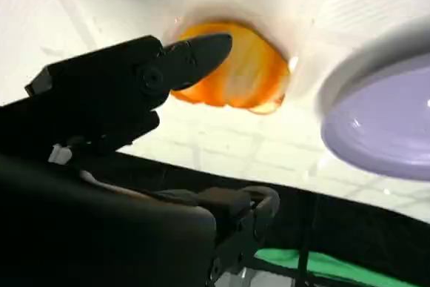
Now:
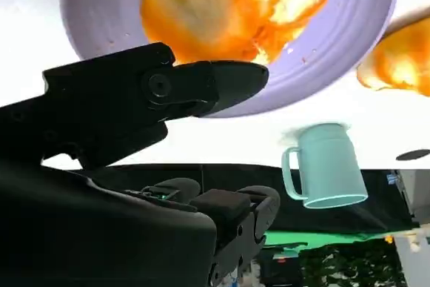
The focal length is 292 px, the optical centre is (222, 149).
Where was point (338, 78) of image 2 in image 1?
out of view
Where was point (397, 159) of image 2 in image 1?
out of view
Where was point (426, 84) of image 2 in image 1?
out of view
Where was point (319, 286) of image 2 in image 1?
out of view
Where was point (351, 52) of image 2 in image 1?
out of view
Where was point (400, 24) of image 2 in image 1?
out of view
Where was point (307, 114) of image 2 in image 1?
out of view
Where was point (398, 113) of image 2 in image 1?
out of view
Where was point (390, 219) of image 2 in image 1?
out of view
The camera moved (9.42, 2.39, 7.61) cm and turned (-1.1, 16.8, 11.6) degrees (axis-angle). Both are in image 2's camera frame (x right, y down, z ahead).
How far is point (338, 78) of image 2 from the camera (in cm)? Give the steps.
In image 1: out of view, so can't triangulate
Depth ≈ 22.9 cm
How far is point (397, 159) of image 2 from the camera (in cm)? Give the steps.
In image 1: out of view, so can't triangulate
Depth ≈ 52.8 cm
